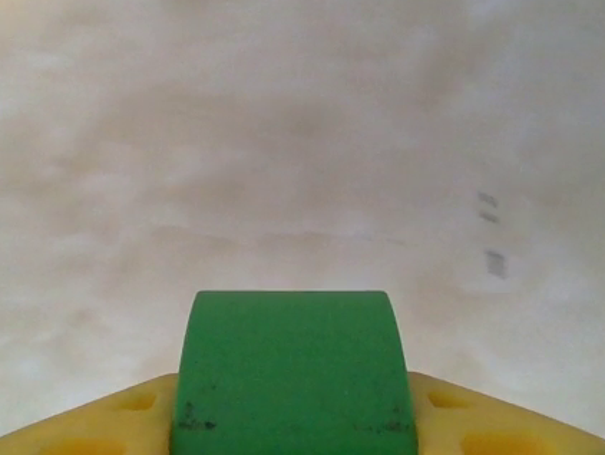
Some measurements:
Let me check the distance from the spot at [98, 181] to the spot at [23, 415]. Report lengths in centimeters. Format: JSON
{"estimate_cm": 7.3}

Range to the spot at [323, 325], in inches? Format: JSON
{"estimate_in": 3.4}

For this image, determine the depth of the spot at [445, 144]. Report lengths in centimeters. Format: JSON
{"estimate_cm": 14.4}

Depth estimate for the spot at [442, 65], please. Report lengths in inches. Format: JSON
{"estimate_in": 5.6}

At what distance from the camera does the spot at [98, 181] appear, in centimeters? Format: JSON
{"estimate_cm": 15.7}

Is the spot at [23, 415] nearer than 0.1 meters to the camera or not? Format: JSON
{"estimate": false}

